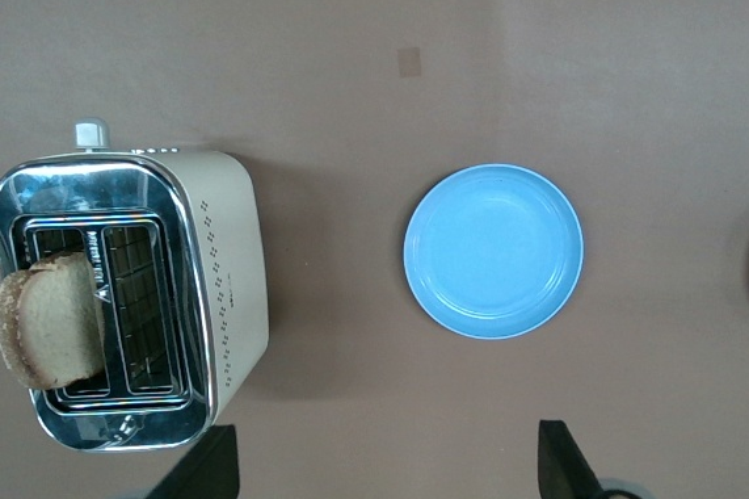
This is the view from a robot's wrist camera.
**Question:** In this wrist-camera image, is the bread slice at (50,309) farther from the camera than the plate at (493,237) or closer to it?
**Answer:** closer

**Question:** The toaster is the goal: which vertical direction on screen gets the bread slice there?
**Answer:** up

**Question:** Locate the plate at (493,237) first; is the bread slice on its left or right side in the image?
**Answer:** left

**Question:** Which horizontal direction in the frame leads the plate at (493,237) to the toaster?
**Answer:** left

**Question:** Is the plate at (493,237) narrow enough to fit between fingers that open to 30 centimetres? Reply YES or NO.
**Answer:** YES

